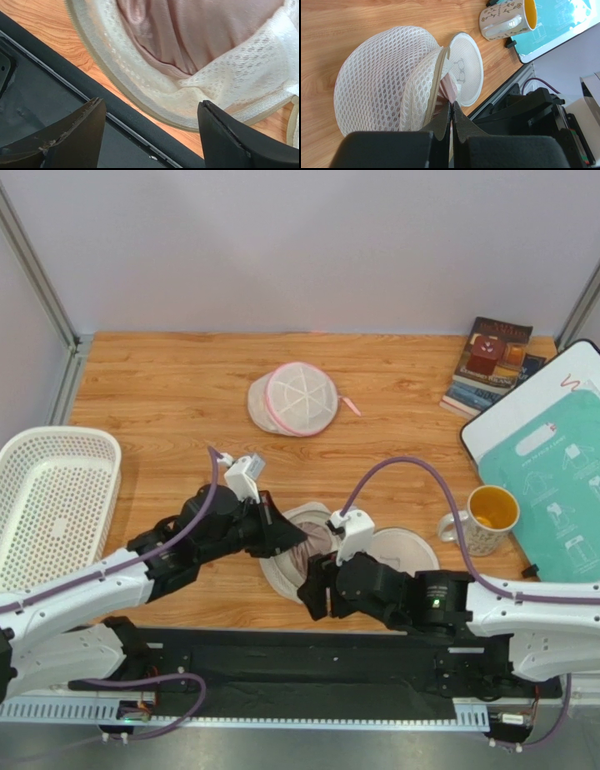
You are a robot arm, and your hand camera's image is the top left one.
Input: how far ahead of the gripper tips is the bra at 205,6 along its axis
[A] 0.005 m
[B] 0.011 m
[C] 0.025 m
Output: C
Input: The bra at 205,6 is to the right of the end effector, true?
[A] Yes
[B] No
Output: A
